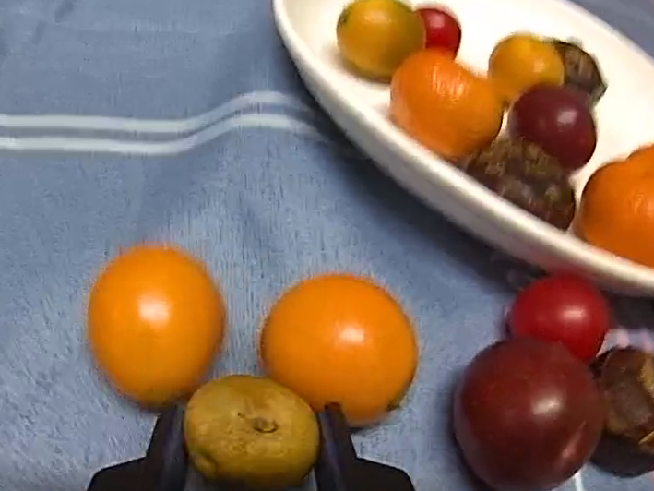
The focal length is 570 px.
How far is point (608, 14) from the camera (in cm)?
39.4
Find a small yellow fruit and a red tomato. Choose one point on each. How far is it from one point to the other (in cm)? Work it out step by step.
Small yellow fruit: at (248, 434), depth ≈ 11.0 cm
Red tomato: at (566, 309), depth ≈ 14.5 cm
Gap across the image ≈ 9.4 cm
Depth gap = 14.5 - 11.0 = 3.5 cm
Total distance = √(gap across the image² + depth gap²) = √(9.4² + 3.5²) = 10.0 cm
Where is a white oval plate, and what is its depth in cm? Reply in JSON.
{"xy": [643, 105], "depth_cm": 26.4}
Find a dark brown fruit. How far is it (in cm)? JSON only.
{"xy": [510, 167], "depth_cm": 17.2}
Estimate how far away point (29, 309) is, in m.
0.151
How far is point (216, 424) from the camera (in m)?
0.111
